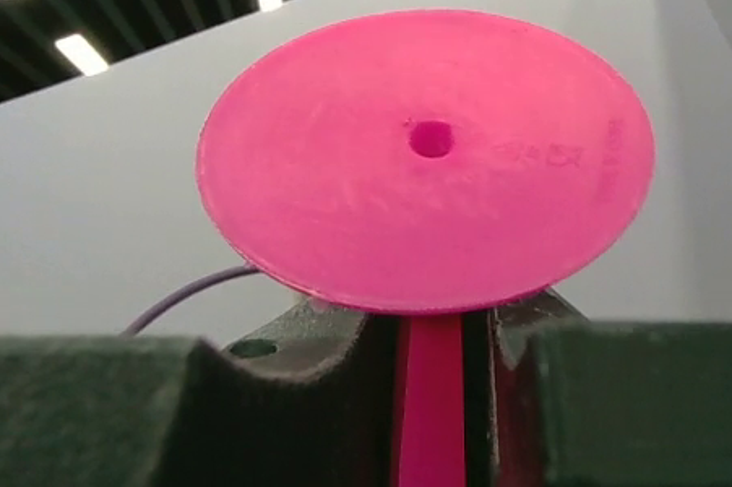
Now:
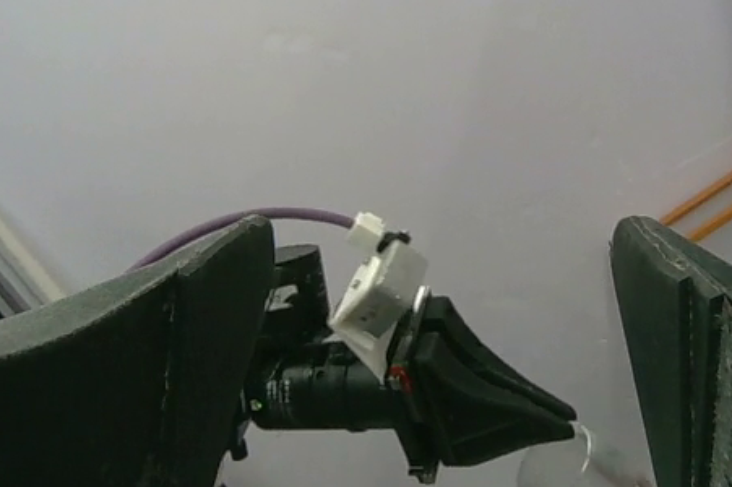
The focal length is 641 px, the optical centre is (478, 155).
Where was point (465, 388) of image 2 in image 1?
out of view
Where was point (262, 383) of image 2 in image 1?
out of view
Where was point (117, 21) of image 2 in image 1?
[72, 182]
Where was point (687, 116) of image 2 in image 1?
hidden
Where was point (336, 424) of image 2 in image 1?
out of view
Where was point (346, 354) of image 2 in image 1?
out of view
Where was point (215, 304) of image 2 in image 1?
on the gripper
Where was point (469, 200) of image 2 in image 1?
hidden
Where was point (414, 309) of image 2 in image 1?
out of view
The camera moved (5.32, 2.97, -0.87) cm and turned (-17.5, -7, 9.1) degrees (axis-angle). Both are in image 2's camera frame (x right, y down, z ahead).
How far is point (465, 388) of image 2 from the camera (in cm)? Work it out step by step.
In image 1: out of view, so can't triangulate
Depth ≈ 37.9 cm
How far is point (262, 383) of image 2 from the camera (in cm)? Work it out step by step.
In image 1: out of view, so can't triangulate
Depth ≈ 40.7 cm
